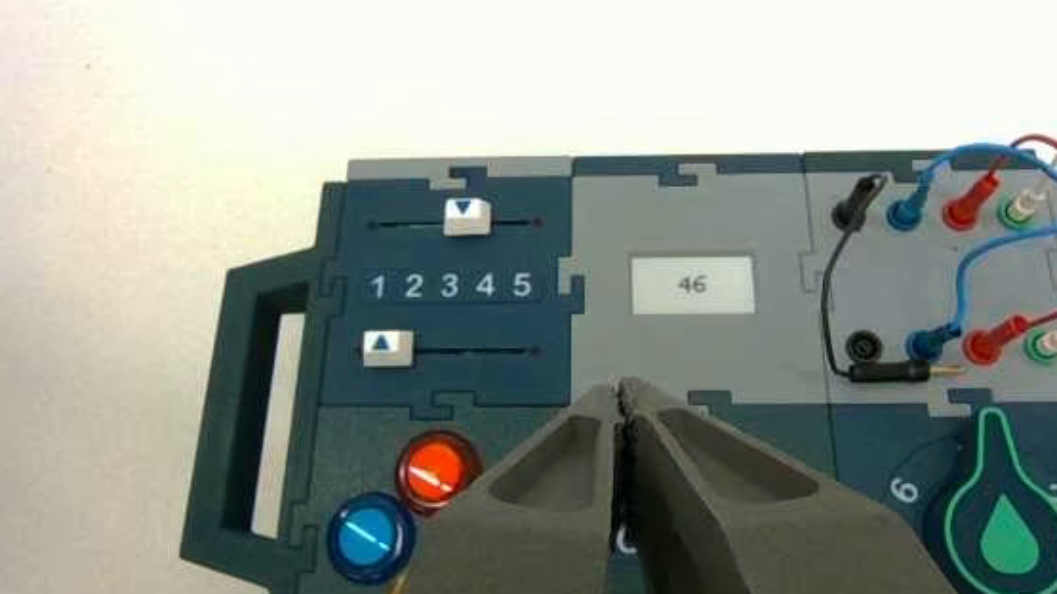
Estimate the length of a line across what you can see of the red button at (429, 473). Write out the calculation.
Physical size: about 3.1 cm
Endpoints: (403, 500), (465, 438)
Apparent size = sqrt((465 - 403)^2 + (500 - 438)^2) = 88 px
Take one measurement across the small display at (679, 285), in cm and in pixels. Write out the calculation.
Physical size: about 4.9 cm
Endpoints: (631, 285), (753, 285)
Apparent size = 753 - 631 = 122 px
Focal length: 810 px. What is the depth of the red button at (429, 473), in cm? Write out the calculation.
Depth = focal length * physical size / apparent size = 810 * 3.1 / 88 = 28.5 cm
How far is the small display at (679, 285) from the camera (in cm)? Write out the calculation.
Depth = focal length * physical size / apparent size = 810 * 4.9 / 122 = 32.5 cm
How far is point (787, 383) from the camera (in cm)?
31.3
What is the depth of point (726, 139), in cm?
45.0
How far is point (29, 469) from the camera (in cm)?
40.4
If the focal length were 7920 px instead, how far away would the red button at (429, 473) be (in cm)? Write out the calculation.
Depth = focal length * physical size / apparent size = 7920 * 3.1 / 88 = 279.0 cm
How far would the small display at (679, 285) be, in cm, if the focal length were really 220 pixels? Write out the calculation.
Depth = focal length * physical size / apparent size = 220 * 4.9 / 122 = 8.8 cm
